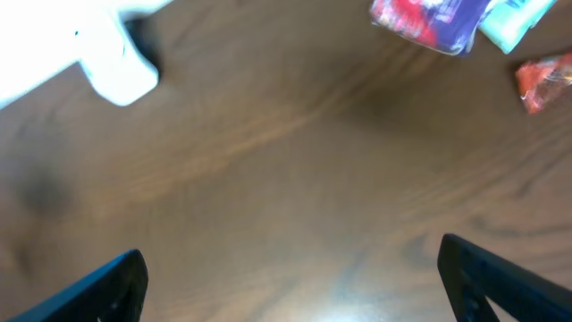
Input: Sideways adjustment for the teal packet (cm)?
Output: right: 25.4
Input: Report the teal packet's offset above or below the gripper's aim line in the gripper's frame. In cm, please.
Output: up: 8.5
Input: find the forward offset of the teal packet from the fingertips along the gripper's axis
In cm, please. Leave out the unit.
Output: 28.5
